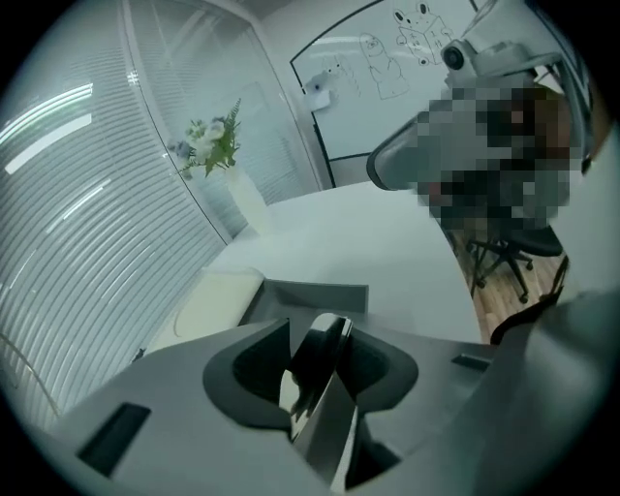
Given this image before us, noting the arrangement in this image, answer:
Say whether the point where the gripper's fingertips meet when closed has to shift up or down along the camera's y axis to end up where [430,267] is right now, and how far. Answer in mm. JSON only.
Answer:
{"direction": "up", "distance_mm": 24}

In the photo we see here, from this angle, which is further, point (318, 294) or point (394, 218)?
point (394, 218)

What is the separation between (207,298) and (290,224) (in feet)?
1.042

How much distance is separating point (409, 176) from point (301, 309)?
0.598 feet

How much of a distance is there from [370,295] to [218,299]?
0.193 meters

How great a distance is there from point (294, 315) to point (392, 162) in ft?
0.625

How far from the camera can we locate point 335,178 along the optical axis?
1.290 metres

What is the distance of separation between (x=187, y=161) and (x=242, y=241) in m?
0.294

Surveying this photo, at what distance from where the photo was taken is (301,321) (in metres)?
0.174

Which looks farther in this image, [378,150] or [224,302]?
[224,302]

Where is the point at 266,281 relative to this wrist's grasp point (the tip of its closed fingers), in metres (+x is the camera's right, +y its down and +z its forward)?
(-0.061, -0.011, 0.063)

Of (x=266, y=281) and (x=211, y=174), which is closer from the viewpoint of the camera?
(x=266, y=281)

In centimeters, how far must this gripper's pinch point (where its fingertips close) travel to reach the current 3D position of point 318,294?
4.7

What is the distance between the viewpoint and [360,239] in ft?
0.898

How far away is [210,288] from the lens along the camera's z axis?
180 millimetres

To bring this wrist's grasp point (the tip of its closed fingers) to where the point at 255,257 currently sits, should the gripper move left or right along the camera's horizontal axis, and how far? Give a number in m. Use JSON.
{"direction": "left", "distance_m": 0.149}

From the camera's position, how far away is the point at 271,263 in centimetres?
31.5

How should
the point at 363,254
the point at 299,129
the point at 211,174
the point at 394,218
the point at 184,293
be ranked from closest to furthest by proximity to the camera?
1. the point at 363,254
2. the point at 394,218
3. the point at 184,293
4. the point at 211,174
5. the point at 299,129

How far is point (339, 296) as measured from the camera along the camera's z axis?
0.486ft

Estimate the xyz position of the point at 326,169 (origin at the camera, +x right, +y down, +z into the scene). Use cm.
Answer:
(16.1, -74.5, 129.1)

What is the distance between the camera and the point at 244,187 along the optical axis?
34.9 cm

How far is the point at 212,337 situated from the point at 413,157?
14.1 centimetres

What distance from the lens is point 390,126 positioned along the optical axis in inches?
26.20

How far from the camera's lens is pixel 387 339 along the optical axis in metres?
0.067

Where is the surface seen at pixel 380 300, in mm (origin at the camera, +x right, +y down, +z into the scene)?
(89, 68, 170)

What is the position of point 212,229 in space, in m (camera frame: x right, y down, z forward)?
(-0.349, -0.065, 0.468)

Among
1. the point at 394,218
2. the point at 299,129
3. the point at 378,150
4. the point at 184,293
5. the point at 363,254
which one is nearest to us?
the point at 378,150
